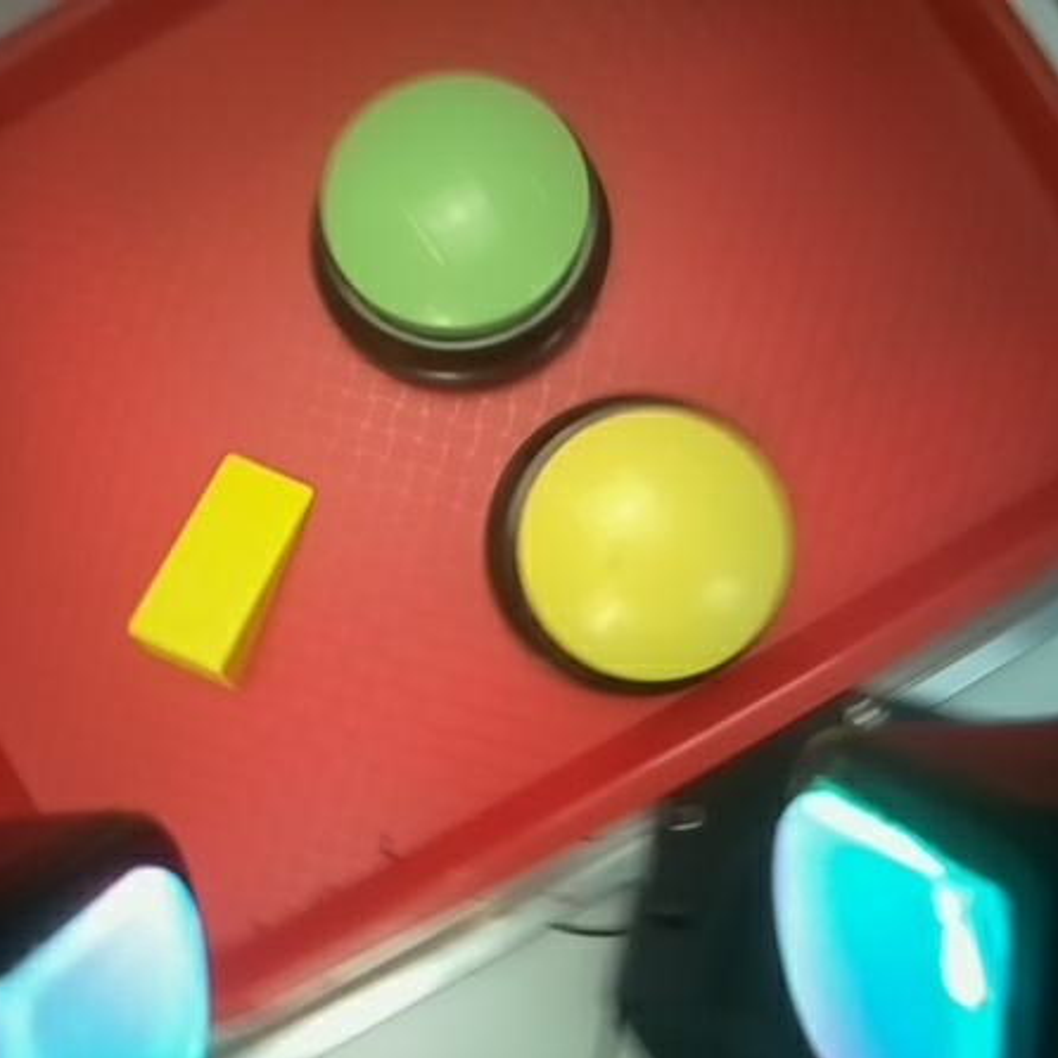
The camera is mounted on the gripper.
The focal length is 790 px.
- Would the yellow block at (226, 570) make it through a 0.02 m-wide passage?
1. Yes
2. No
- 2. No
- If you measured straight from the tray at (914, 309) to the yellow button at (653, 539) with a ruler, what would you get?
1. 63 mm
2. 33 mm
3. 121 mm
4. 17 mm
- 3. 121 mm
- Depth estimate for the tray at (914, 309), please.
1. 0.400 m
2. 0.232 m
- 2. 0.232 m
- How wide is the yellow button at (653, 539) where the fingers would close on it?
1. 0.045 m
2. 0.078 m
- 2. 0.078 m
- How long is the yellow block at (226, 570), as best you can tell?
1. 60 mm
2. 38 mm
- 1. 60 mm
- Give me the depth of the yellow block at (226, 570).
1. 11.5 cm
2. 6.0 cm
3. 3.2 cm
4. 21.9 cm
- 4. 21.9 cm
